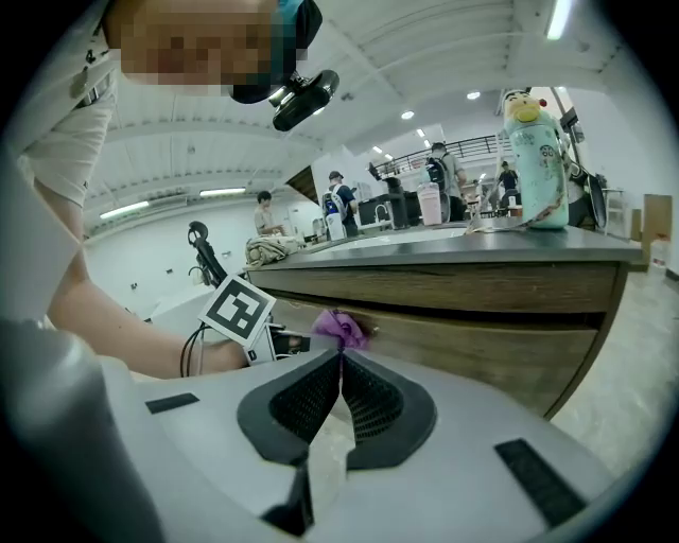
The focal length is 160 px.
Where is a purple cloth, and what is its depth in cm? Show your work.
Pixel: (335, 322)
Edge pixels: (318, 317), (367, 341)
Span in the image = sqrt((367 - 318)**2 + (341 - 317)**2) = 55 px
Actual span ~ 8.8 cm
Distance = focal length * actual span / span in the image = 160 * 8.8 / 55 = 25.6 cm
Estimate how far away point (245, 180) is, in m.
3.472
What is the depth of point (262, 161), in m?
3.208
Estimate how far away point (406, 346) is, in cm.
21.0
